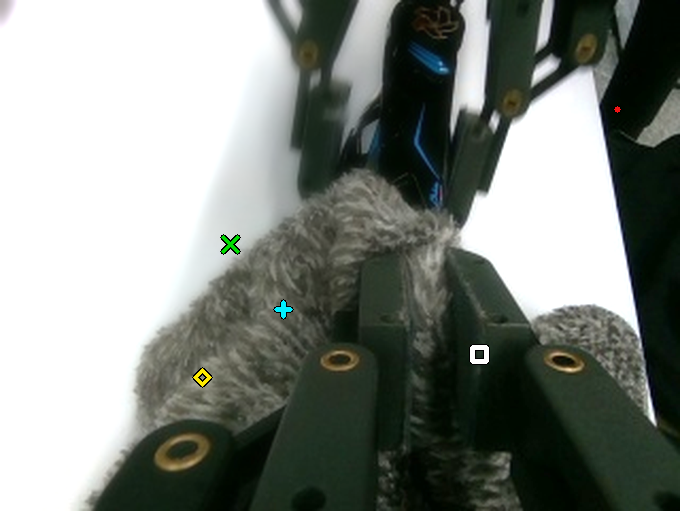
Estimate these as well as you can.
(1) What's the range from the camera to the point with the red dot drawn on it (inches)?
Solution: The depth of the point with the red dot drawn on it is 17.8 inches.
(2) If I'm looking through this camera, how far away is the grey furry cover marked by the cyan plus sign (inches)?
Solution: The distance between the camera and the grey furry cover marked by the cyan plus sign comes out to 3.7 inches.
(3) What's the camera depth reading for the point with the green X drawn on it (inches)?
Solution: Seen from the camera, the point with the green X drawn on it lies at a depth of 7.5 inches.
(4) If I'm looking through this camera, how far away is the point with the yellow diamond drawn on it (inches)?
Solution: Seen from the camera, the point with the yellow diamond drawn on it lies at a depth of 3.7 inches.
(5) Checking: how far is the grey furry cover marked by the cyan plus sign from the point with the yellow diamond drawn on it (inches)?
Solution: The point with the yellow diamond drawn on it lies at a distance from the grey furry cover marked by the cyan plus sign of about 0.8 inches.
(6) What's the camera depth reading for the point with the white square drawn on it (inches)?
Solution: From where the picture was taken, the point with the white square drawn on it is about 2.8 inches away.
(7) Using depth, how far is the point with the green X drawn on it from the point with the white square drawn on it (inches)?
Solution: Going straight from the point with the green X drawn on it to the point with the white square drawn on it covers 5.4 inches.
